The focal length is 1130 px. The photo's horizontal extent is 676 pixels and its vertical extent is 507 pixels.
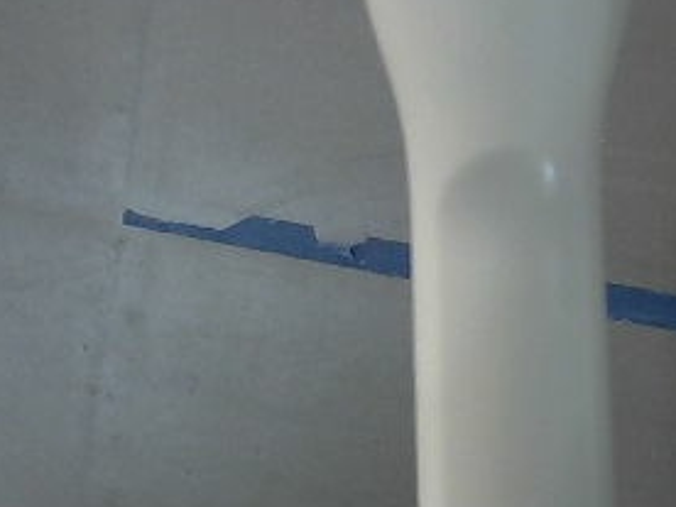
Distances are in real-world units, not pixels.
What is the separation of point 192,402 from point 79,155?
0.082 meters

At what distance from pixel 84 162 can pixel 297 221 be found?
69mm

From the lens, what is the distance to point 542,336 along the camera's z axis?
132 mm

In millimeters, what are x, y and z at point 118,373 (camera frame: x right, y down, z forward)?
(-67, 37, 354)

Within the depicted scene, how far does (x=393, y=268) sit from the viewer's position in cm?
32.5

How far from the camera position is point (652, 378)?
1.009 feet

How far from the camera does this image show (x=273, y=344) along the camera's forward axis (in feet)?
1.110

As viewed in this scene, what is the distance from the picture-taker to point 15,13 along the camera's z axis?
351 mm

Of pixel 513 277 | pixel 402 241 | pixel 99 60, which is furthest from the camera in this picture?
pixel 99 60

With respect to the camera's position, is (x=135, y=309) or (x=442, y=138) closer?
(x=442, y=138)

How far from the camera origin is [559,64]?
13.4 centimetres

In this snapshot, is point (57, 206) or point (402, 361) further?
point (57, 206)

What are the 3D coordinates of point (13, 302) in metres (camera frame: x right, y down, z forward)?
(-0.101, 0.015, 0.363)

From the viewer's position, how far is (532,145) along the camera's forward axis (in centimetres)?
13.4

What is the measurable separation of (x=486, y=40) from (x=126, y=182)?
0.229 m

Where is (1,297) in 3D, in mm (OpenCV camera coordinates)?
(-105, 14, 364)

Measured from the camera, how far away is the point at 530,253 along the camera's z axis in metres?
0.133

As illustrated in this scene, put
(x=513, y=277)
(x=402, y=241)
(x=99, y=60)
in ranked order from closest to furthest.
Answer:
(x=513, y=277), (x=402, y=241), (x=99, y=60)

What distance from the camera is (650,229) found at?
11.91 inches

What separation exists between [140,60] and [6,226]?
69 millimetres

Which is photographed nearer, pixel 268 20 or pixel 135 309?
pixel 268 20

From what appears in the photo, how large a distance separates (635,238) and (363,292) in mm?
79
